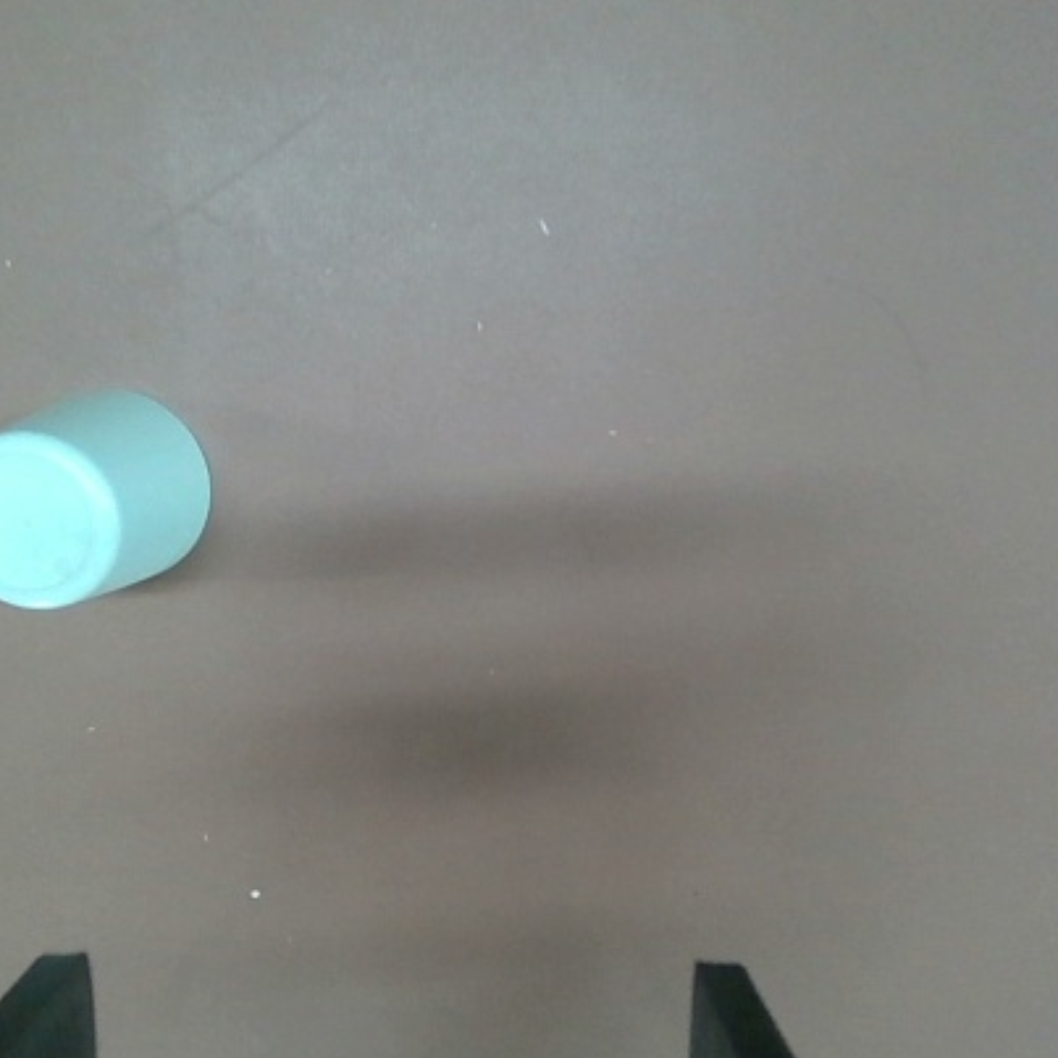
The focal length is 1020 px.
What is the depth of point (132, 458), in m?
0.340
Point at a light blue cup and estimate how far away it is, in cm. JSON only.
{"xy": [74, 505], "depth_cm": 31.3}
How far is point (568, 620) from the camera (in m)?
0.412
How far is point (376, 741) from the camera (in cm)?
42.5
